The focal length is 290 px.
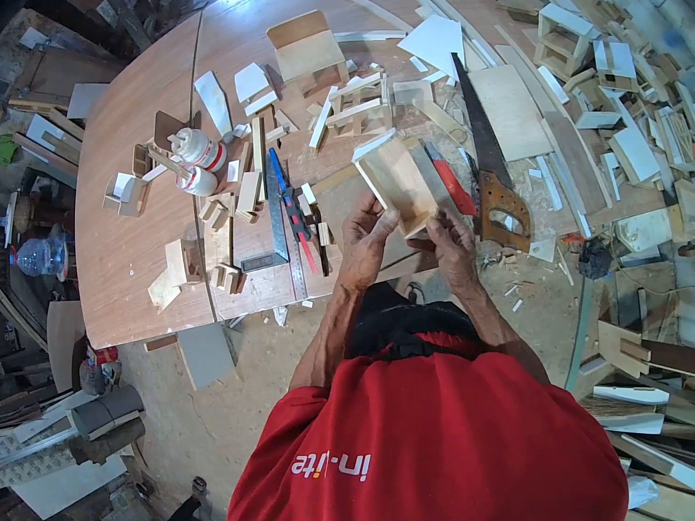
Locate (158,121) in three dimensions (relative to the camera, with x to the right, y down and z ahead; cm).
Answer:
(-49.8, -36.8, 56.4)

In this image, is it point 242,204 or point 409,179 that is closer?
point 409,179

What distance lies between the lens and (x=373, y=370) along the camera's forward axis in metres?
0.322

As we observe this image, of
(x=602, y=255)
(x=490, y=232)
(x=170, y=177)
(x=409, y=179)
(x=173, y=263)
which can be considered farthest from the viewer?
(x=602, y=255)

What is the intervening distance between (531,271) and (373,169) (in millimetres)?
1203

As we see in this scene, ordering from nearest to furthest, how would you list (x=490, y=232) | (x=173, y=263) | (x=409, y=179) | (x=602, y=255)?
(x=409, y=179) → (x=490, y=232) → (x=173, y=263) → (x=602, y=255)

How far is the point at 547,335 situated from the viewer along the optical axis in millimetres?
1166

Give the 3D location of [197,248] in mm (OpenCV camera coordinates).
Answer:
(-373, -33, 642)

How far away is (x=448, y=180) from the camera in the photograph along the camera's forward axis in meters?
0.508

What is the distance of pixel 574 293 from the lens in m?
1.122

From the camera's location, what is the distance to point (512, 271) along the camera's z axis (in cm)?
119.8

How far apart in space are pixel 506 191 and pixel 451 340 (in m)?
0.306

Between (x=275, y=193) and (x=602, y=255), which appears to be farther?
(x=602, y=255)

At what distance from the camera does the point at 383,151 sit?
0.332 m

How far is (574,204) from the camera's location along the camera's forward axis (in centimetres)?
44.9

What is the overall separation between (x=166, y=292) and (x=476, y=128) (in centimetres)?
83.0

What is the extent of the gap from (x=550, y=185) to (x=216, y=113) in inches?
32.45

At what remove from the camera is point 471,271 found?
0.369 m

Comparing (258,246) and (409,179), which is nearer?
(409,179)

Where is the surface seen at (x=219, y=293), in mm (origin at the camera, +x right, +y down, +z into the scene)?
(-302, 74, 623)

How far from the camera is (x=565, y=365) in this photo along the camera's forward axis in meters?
1.125

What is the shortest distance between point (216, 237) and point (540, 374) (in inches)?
27.10

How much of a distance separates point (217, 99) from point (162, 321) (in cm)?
62.7
